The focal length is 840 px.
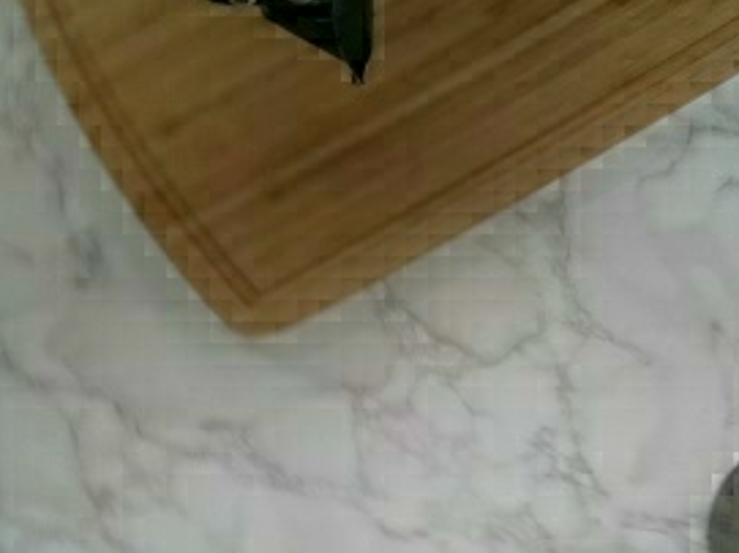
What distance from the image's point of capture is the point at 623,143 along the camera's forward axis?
0.449 m

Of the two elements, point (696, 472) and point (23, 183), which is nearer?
point (696, 472)

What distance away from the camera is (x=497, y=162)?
17.34 inches

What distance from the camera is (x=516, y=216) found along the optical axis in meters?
0.451

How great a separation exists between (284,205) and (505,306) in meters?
0.129

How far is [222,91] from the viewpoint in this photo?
1.479 ft

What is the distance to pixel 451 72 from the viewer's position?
44.3 cm

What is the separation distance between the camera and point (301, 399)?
17.93 inches

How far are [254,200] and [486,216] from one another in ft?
0.403

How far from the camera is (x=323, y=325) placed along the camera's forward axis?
456 millimetres

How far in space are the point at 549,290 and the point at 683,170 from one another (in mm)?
97

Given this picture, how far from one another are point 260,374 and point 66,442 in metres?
0.109

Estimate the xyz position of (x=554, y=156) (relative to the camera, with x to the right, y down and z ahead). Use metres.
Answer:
(0.099, -0.064, 0.442)

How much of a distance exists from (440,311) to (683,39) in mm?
196

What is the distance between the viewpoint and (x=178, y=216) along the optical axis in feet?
1.465

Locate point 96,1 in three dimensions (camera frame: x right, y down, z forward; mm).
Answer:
(-149, -151, 466)

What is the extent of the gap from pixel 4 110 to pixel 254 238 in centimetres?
16.2

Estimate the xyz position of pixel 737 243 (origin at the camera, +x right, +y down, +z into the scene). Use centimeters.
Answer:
(19.7, -1.7, 44.3)

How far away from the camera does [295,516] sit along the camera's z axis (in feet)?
1.486
